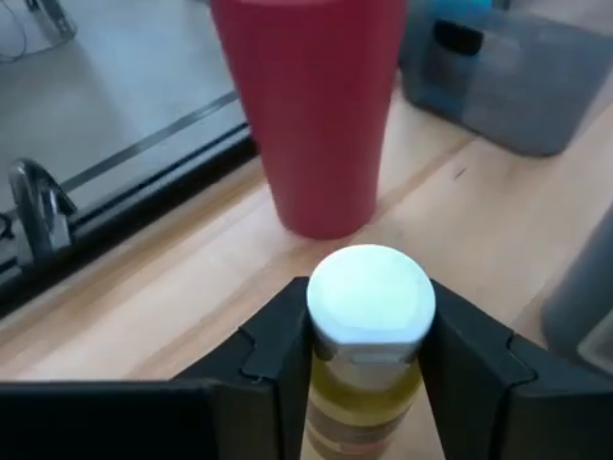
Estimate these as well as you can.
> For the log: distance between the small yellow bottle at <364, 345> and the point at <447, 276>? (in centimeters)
About 14 cm apart.
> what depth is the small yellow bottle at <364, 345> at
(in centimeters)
8 cm or so.
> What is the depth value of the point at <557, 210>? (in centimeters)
Around 23 cm.
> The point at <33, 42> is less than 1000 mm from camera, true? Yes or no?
no
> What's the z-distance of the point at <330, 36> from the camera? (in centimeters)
Roughly 14 cm from the viewpoint.
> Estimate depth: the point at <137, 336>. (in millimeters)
207 mm, roughly.
